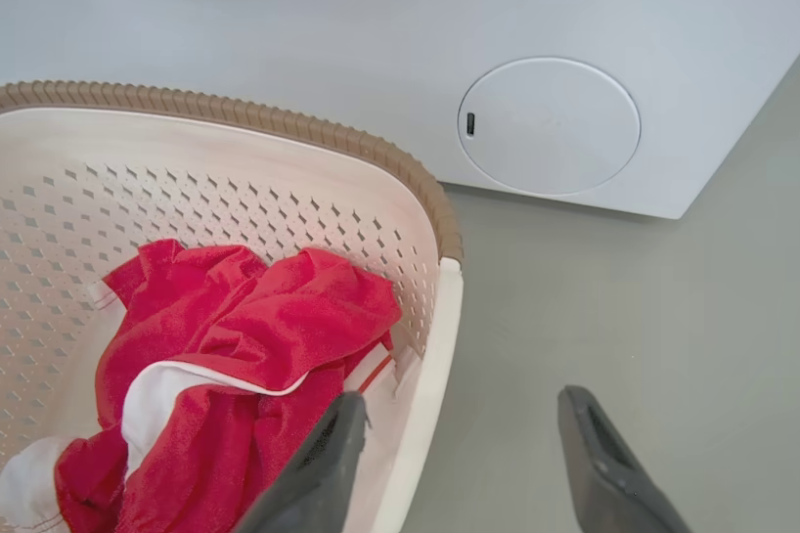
### The gripper's maximum opening is 7.4 cm. Is the round cover at [549, 124] narrow enough to go between the fingers?
Nope

### Looking at the picture, would you say the round cover at [549, 124] is left or right of the basket at [219, 106]?
right

